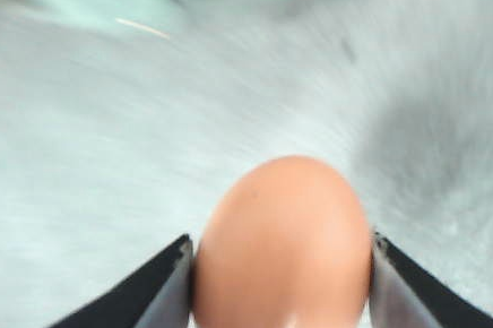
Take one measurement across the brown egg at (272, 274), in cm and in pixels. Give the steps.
Physical size: about 3.9 cm
Edges: (195, 274), (369, 274)
Apparent size = 369 - 195 = 174 px
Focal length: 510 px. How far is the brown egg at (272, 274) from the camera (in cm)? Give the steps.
Distance from the camera = focal length * physical size / apparent size = 510 * 3.9 / 174 = 11.4 cm
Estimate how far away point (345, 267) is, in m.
0.110
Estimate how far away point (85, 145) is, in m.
0.218
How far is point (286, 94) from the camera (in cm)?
20.2
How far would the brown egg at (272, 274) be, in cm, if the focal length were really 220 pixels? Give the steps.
Distance from the camera = focal length * physical size / apparent size = 220 * 3.9 / 174 = 4.9 cm
